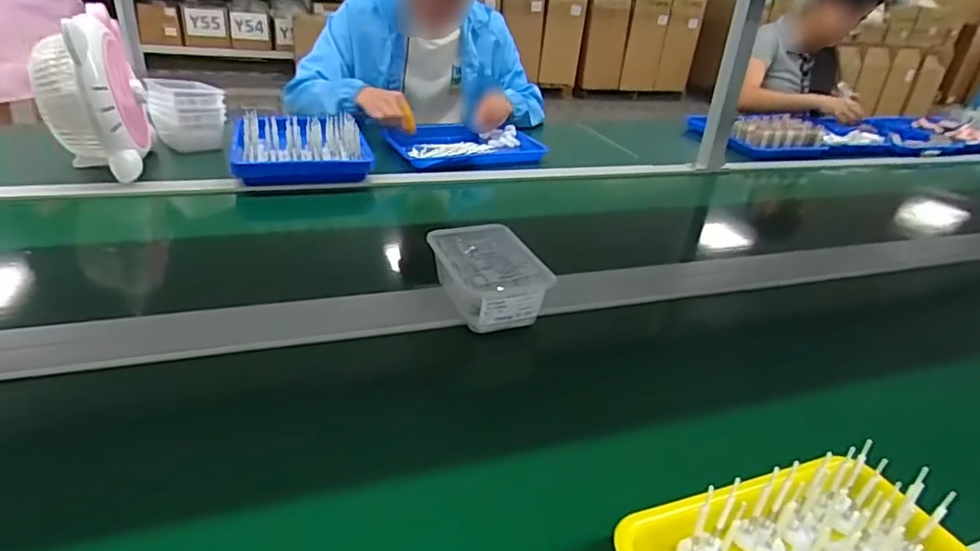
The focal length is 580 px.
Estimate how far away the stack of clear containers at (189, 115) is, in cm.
119.2
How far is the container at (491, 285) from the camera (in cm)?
72.5
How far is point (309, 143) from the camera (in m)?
1.046
